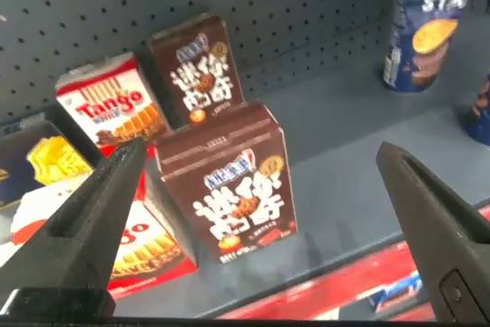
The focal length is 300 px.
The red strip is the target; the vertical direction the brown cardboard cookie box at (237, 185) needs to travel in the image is down.
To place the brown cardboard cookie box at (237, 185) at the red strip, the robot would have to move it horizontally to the right in the image.
